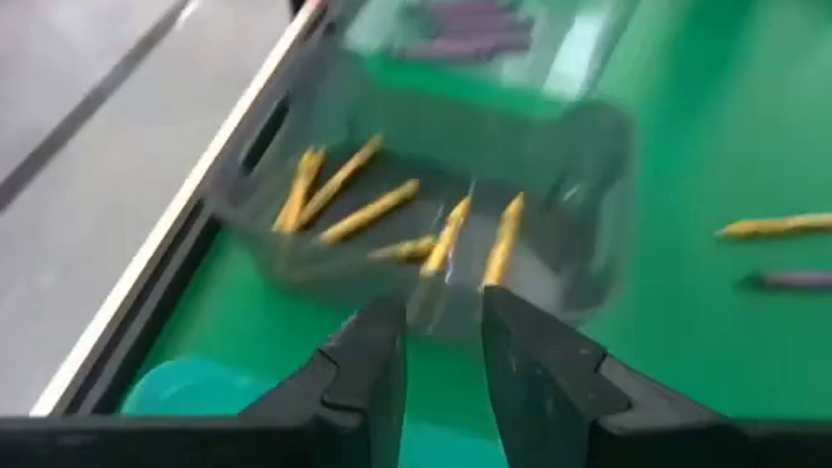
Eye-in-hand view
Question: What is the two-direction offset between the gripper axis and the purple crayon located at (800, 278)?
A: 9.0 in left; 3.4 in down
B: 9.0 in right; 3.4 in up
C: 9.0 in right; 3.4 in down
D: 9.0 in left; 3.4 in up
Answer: C

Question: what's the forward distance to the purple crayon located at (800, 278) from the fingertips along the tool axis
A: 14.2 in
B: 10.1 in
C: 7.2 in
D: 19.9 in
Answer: C

